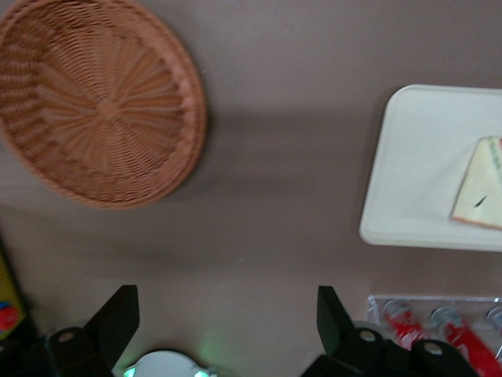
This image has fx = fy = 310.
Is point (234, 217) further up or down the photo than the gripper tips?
Point (234, 217) is further up in the photo.

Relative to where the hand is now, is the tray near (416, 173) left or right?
Going by the photo, right.

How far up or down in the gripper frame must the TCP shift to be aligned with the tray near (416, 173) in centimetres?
Target offset 2.8 cm up.

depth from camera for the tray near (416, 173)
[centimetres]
Maybe 48.8 cm.

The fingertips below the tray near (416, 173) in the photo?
Yes.

